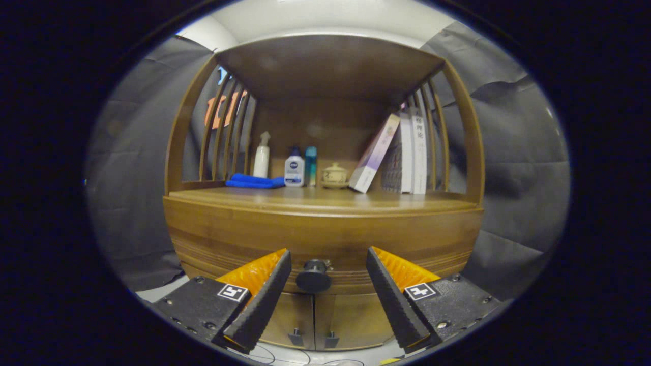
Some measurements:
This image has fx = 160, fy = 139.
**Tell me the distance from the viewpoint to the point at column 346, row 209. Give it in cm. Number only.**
18.9

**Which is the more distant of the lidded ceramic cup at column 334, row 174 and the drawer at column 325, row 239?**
lidded ceramic cup

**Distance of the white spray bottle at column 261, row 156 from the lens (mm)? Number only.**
477

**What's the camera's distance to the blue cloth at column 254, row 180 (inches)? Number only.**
15.3

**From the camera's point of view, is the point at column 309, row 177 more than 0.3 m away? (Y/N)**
Y

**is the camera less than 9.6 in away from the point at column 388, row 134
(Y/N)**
N

